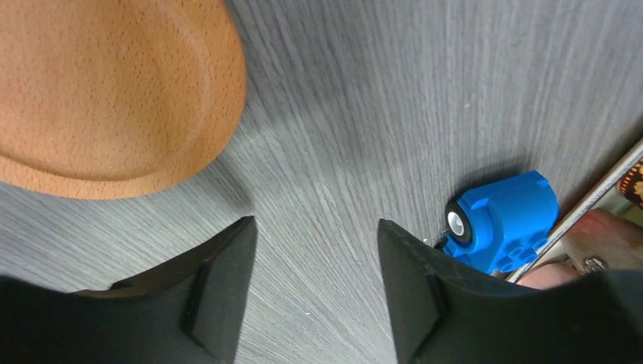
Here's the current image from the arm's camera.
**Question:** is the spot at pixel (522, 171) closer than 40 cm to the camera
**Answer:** yes

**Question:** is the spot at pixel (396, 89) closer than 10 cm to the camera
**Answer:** no

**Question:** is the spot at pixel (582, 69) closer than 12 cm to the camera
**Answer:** no

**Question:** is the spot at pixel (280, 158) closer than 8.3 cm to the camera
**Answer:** no

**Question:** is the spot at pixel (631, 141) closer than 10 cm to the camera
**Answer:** no

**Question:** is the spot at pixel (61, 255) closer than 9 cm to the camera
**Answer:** no

